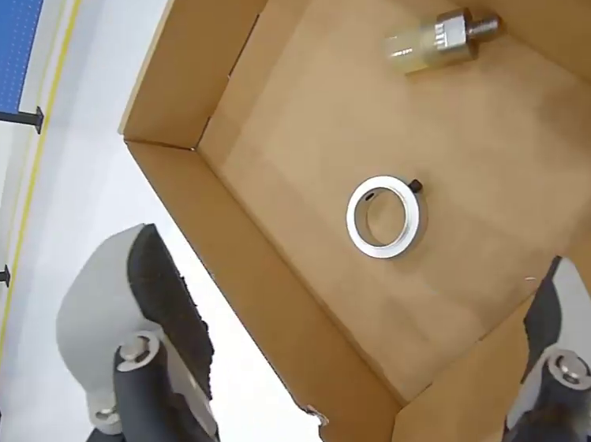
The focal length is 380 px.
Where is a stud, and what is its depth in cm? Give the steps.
Pixel: (434, 42)
Edge pixels: (385, 54), (502, 25)
Apparent size = √((502 - 385)² + (54 - 25)²) = 121 px
Actual size ≈ 6.4 cm
Distance from the camera = focal length · actual size / apparent size = 380 · 6.4 / 121 = 20.1 cm
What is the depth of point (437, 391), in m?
0.208
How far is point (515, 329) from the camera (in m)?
0.180
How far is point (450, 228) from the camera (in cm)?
21.3
